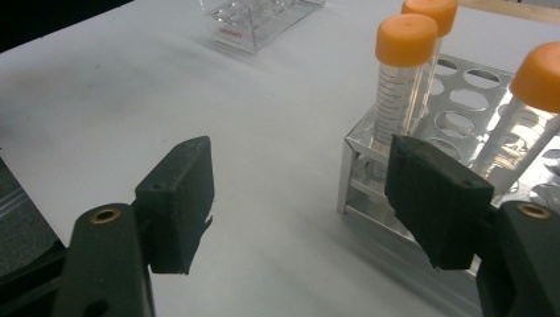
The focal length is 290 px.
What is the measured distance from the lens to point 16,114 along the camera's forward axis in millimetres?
305

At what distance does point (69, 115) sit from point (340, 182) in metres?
0.29

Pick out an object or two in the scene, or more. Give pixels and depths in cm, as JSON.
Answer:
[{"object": "tubes", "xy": [399, 85], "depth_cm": 11.5}, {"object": "metal rack", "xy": [456, 132], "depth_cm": 14.1}]

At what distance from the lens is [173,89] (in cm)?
31.3

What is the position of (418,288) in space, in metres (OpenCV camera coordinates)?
(0.080, 0.076, 0.166)

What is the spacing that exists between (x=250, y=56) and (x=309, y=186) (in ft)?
0.65

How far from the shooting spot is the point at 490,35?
1.079ft

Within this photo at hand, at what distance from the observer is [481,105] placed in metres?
0.16

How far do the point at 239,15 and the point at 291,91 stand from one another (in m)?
0.11

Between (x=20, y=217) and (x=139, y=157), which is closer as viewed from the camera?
(x=139, y=157)

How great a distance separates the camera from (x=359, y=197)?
0.19 m

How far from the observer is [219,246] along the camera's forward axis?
0.19 meters

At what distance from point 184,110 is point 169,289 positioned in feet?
0.56

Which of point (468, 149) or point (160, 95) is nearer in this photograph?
point (468, 149)

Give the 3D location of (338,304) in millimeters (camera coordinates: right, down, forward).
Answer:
(34, 84, 164)

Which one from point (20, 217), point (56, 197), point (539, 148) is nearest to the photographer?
point (539, 148)

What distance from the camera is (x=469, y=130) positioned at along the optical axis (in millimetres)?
143

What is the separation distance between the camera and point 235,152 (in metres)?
0.24
